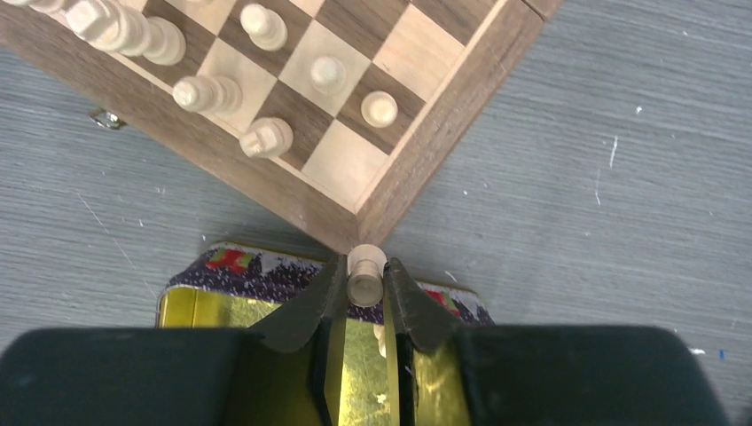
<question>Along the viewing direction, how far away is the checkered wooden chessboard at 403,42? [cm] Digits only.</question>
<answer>16.9</answer>
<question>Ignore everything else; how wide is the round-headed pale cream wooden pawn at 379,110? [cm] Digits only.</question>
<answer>1.6</answer>
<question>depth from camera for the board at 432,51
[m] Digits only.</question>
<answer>0.170</answer>
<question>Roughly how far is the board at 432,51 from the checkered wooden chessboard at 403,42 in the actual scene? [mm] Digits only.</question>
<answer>14</answer>
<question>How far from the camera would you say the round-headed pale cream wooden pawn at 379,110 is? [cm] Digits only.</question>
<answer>16.8</answer>
